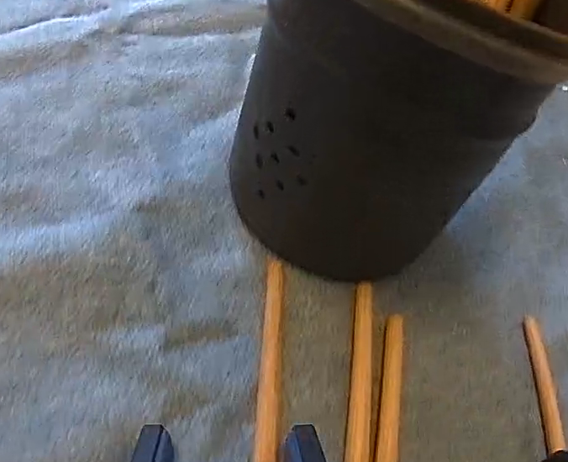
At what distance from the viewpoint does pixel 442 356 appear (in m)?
0.153

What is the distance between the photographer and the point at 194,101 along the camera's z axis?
19.5cm

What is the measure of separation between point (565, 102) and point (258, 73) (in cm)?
22.4

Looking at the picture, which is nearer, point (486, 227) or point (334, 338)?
point (334, 338)

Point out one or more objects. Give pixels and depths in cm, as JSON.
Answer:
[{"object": "dark holder", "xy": [411, 85], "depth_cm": 9.9}]

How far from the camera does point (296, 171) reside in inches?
5.29

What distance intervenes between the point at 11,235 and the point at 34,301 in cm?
2.6

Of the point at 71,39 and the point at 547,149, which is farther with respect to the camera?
the point at 547,149

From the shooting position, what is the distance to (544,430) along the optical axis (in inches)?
5.74

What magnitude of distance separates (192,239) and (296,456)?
0.250 ft

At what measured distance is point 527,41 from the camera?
8.6cm

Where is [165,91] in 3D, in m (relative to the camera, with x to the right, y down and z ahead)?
(-0.045, -0.056, 0.196)

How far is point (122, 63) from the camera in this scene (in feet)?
0.662

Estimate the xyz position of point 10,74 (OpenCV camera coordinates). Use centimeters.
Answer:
(-11.1, -7.0, 18.8)

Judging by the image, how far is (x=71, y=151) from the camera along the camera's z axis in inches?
6.64

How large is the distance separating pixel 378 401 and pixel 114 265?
0.086 metres

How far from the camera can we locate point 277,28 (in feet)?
0.380

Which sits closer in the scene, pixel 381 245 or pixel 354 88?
pixel 354 88
